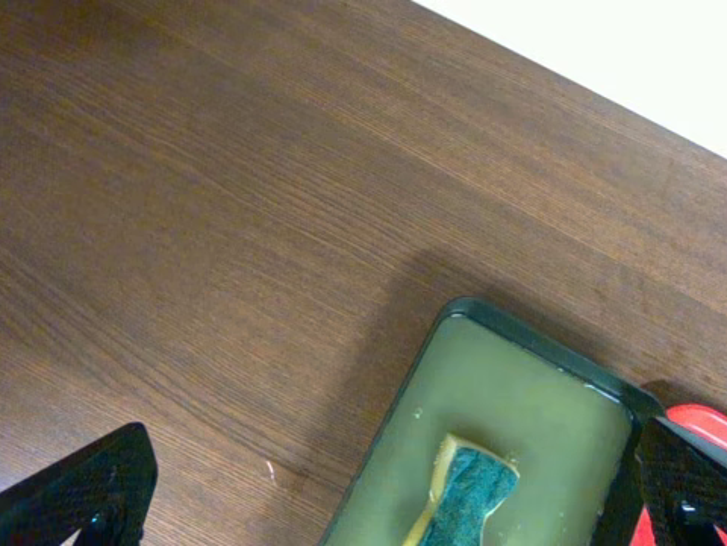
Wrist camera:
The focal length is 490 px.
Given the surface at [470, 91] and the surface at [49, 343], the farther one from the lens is the surface at [470, 91].
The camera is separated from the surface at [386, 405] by 37.3 centimetres.
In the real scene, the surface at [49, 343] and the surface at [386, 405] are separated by 25.3 centimetres, point to point.
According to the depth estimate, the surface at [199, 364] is 37.5 centimetres from the camera.
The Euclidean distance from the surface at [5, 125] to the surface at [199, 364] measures 25.6 centimetres.
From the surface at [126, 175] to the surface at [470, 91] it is 30.5 centimetres.
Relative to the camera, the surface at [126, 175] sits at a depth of 41.2 centimetres.
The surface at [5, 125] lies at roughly 41.8 centimetres from the camera.
